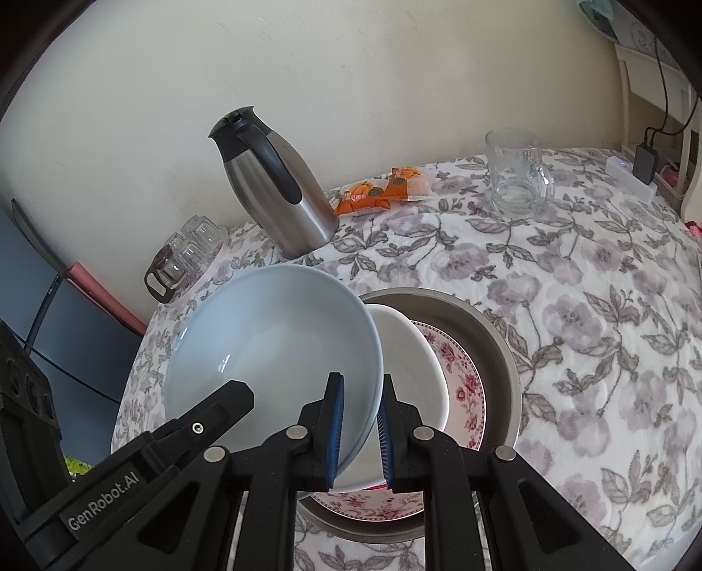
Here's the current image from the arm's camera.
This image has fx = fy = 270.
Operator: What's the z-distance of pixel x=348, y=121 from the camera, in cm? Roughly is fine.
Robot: 46 centimetres
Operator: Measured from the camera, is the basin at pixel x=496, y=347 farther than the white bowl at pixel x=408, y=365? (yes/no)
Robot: yes
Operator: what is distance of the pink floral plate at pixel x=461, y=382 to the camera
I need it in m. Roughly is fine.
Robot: 0.21 metres
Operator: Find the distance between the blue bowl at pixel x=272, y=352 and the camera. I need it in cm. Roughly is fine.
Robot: 16 centimetres
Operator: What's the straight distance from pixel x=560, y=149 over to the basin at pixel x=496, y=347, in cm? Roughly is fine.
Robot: 52 centimetres
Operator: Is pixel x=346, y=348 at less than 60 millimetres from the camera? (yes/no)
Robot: no
